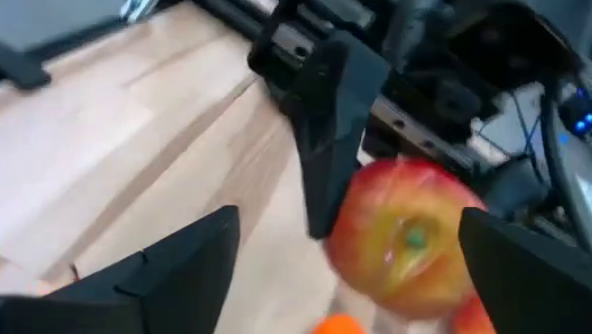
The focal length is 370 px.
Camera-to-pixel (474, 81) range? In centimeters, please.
17.3 cm

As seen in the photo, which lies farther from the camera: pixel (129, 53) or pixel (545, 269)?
pixel (129, 53)

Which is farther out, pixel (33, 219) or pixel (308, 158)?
pixel (33, 219)

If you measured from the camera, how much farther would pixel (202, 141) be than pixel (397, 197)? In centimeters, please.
23.0 cm

